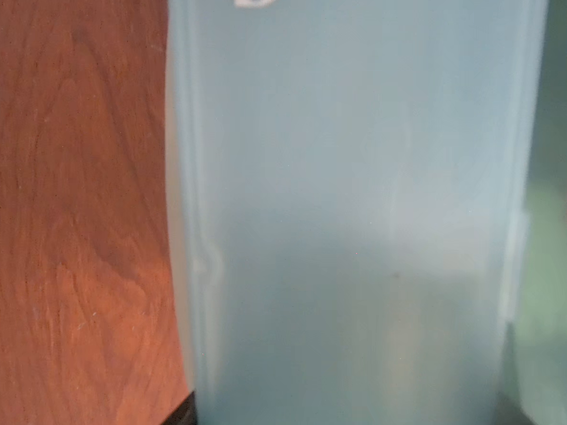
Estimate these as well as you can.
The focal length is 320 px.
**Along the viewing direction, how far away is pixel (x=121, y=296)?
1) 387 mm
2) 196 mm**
2

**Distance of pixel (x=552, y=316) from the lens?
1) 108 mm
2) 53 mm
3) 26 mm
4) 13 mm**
1

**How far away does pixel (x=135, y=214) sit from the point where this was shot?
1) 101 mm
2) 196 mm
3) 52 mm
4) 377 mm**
2

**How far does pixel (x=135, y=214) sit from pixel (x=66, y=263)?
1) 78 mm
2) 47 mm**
2

